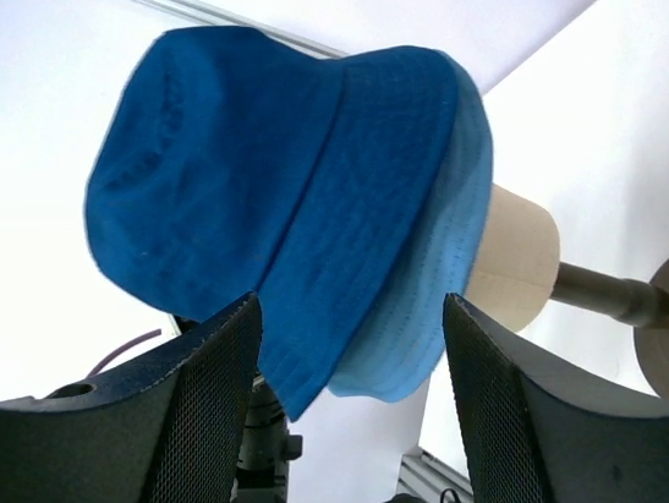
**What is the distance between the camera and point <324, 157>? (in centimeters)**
19.2 centimeters.

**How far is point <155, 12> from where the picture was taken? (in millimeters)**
899 millimeters.

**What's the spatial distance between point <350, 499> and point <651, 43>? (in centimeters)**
85.7 centimeters.

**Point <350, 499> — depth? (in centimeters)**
88.7 centimeters.

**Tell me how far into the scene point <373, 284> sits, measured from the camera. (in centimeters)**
18.5 centimeters.

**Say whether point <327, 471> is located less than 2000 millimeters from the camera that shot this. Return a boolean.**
True

